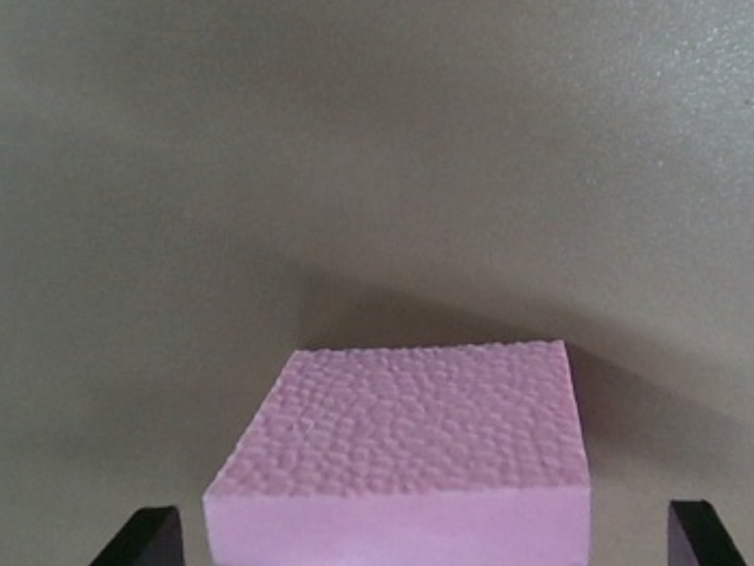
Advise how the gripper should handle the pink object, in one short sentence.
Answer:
Close the jaws gently on its opposite sides so it isn't dented.
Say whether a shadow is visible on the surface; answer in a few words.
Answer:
Yes, there is one.
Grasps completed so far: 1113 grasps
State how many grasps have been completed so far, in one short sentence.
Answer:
1113 grasps have been completed so far.
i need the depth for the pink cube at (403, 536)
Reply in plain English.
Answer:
Looks like 11.6 cm.
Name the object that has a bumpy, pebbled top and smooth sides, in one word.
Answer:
Block
